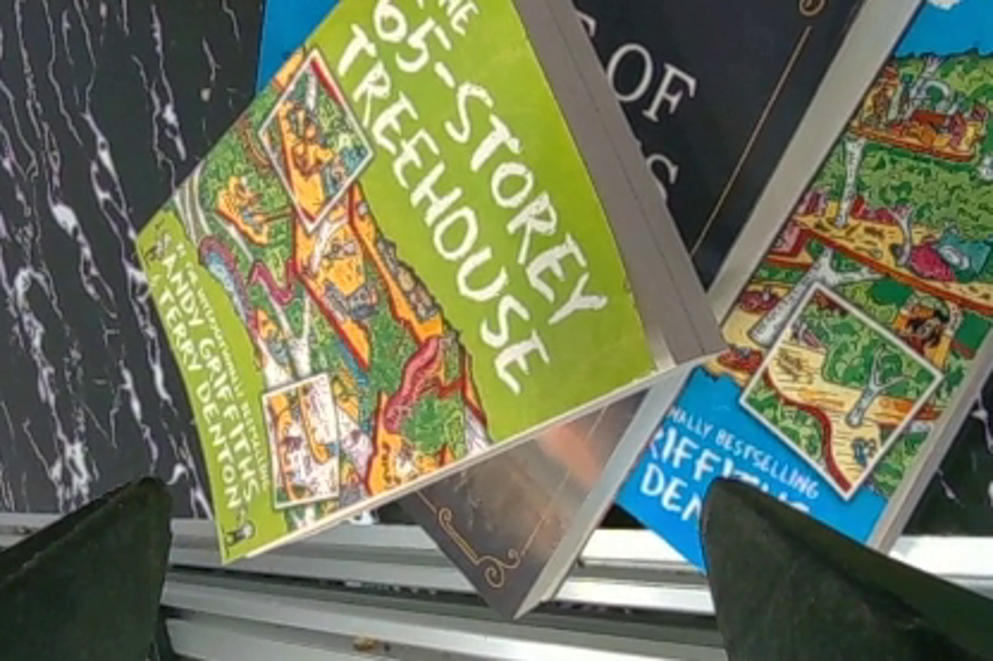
**Question:** Moving the blue book at pixel (867, 330) away from the photo's centre by pushing: which side is the pusher on, right or left?
**Answer:** left

**Question:** Turning the photo upside down by flipping it top to bottom, on which side would the blue book at pixel (867, 330) appear, left or right?
**Answer:** right

